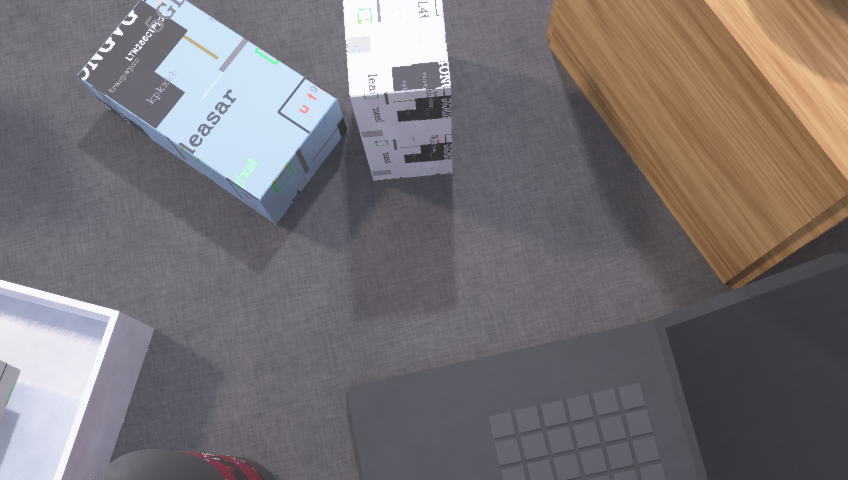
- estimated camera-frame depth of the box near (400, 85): 56.5cm
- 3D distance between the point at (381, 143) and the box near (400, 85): 8.7cm
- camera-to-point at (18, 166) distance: 73.7cm
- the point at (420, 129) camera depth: 62.7cm
